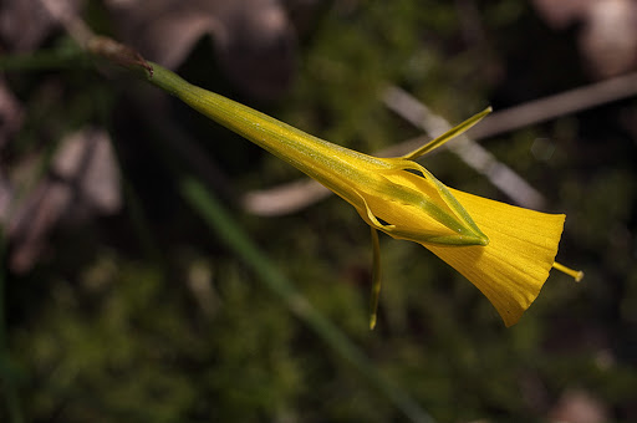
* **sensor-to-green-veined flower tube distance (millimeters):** 69
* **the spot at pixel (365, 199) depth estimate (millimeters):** 72
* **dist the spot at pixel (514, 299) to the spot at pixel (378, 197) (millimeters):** 14
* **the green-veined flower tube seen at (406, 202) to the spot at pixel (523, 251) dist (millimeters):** 10
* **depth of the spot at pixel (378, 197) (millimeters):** 70
